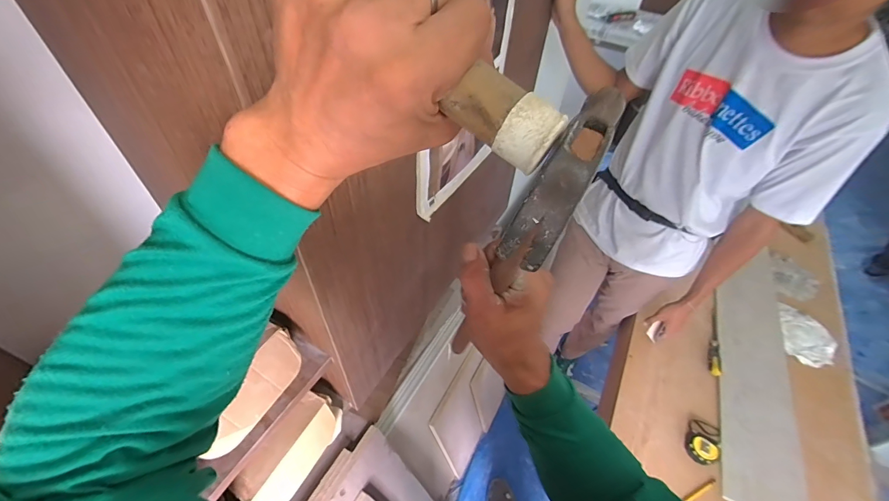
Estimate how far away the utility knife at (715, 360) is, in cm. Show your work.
Opposite edges: (713, 339), (716, 377)
Real size across the view ≈ 11.4 cm
Size in pixels = √((716 - 713)² + (377 - 339)²) = 38 px
Focal length ≈ 380 px
Distance = focal length · real size / size in pixels = 380 · 11.4 / 38 = 114.0 cm
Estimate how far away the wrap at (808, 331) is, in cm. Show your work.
Opposite edges: (779, 302), (832, 364)
Real size across the view ≈ 26.1 cm
Size in pixels = √((832 - 779)² + (364 - 302)²) = 82 px
Distance = focal length · real size / size in pixels = 380 · 26.1 / 82 = 121.0 cm
